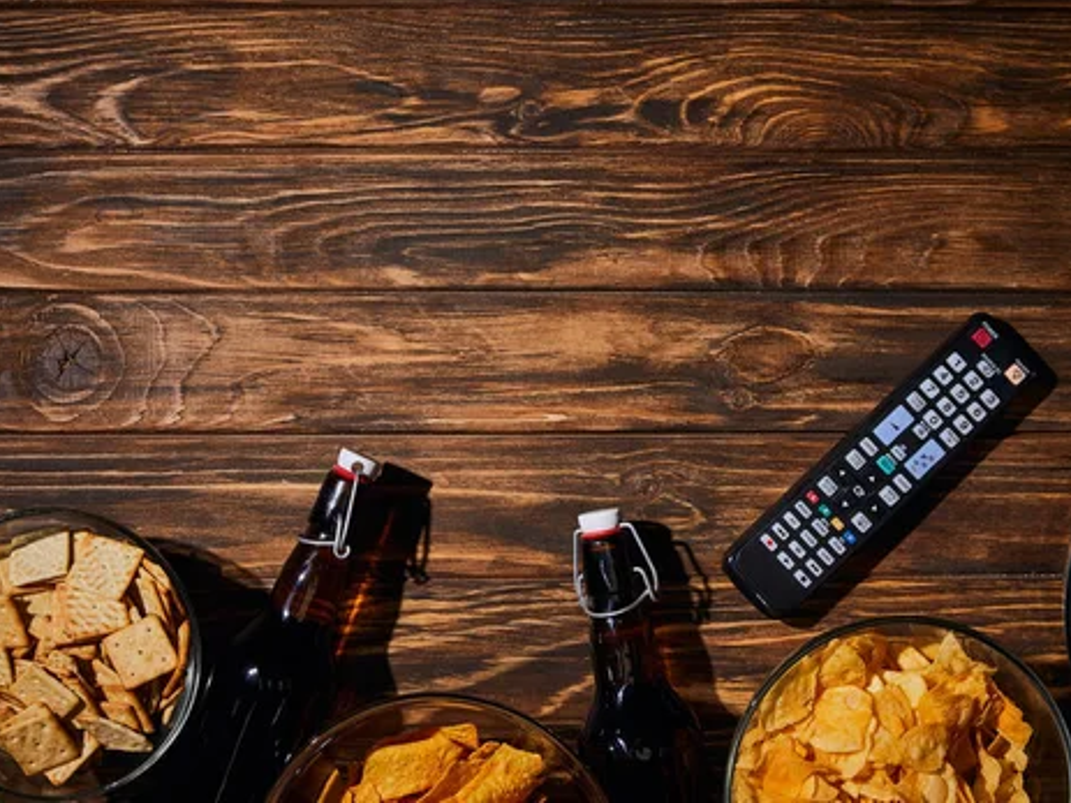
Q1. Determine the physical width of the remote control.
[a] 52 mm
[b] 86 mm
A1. a

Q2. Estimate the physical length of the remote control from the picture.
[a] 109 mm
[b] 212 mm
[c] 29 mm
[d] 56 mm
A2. b

